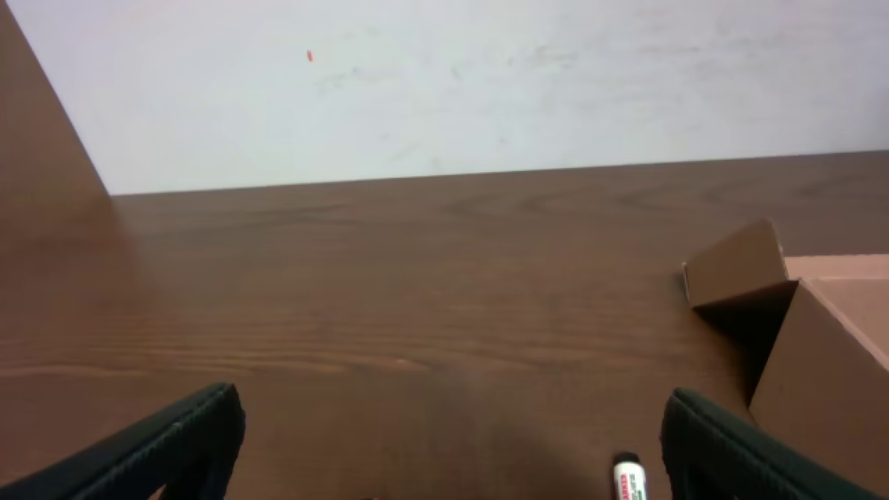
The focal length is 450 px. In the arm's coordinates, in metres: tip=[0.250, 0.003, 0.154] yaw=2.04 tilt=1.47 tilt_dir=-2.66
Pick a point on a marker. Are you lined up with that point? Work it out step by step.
Marker: at (628, 467)
Going straight down, the gripper lands: below the picture
Error right in the picture ≈ 0.084 m
Error up in the picture ≈ 0.079 m
Picture right, in the arm's axes = (cos(yaw), sin(yaw)) = (cos(2.04), sin(2.04)) = (-0.452, 0.892)
Picture up, in the arm's axes = (-sin(yaw), cos(yaw)) = (-0.892, -0.452)
Move = error right · picture right + error up · picture up = 0.084 · (-0.452, 0.892) + 0.079 · (-0.892, -0.452) = (-0.108, 0.039) m
Target = tip + move = (0.250, 0.003) + (-0.108, 0.039) = (0.142, 0.042) m
Length of the move = √((-0.108)² + 0.039²) = 0.115 m
Lined up (within 0.02 m)? 0.115 ≥ 0.02, so no
